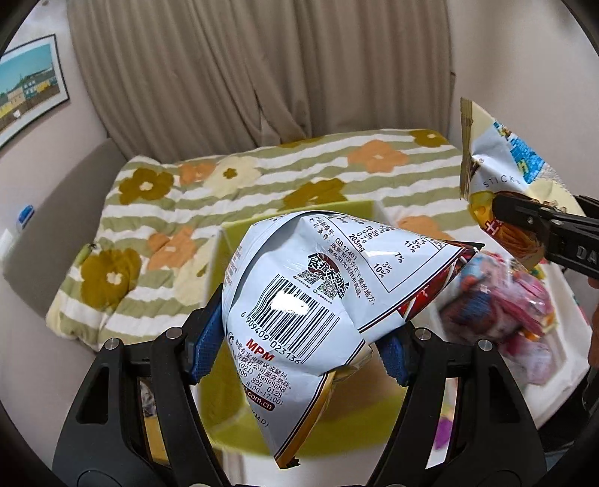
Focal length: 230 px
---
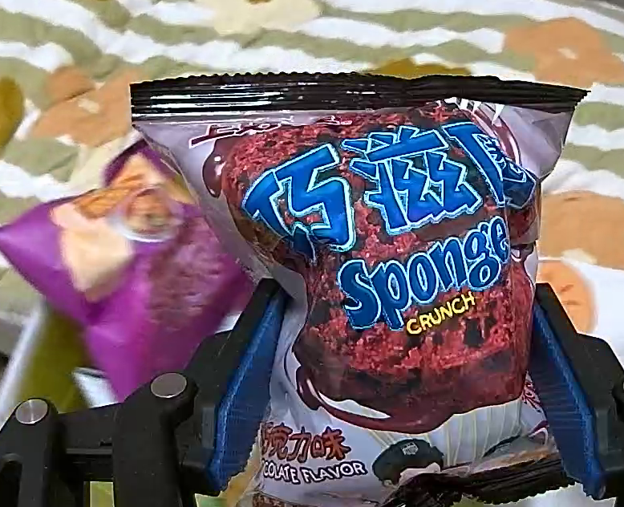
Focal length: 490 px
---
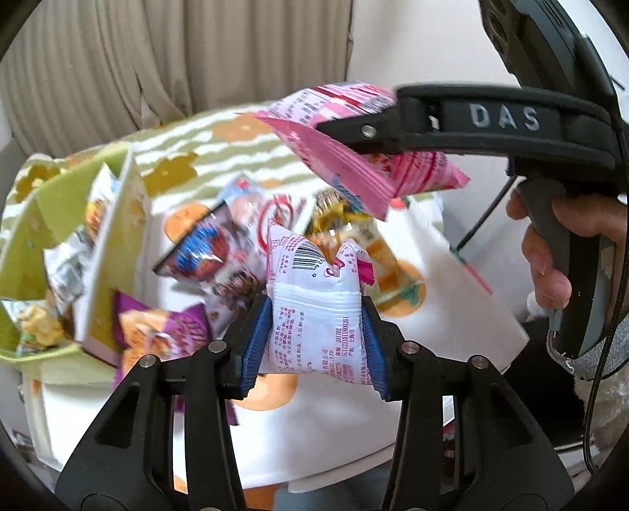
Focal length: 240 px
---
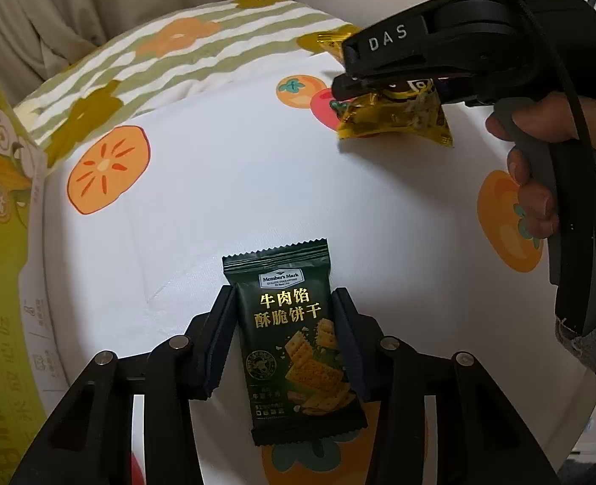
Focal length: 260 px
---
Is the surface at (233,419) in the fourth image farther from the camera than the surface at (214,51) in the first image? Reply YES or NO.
NO

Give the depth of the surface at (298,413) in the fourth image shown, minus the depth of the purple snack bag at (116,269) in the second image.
-119 mm

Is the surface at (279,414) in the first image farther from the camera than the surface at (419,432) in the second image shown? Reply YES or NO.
NO

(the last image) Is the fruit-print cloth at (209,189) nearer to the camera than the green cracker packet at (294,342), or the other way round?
the green cracker packet

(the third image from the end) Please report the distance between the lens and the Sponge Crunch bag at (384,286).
87 mm

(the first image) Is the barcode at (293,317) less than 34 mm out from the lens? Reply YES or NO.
NO

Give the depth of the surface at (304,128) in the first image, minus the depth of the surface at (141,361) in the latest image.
1164 mm

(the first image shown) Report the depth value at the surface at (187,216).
877 mm

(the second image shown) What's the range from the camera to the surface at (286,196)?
92 mm

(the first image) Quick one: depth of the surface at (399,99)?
1152 mm

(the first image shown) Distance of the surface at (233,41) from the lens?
818 mm

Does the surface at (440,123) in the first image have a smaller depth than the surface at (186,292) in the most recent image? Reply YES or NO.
NO

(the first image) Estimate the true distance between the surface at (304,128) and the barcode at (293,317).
1316 mm

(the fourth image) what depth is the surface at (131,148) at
157 mm

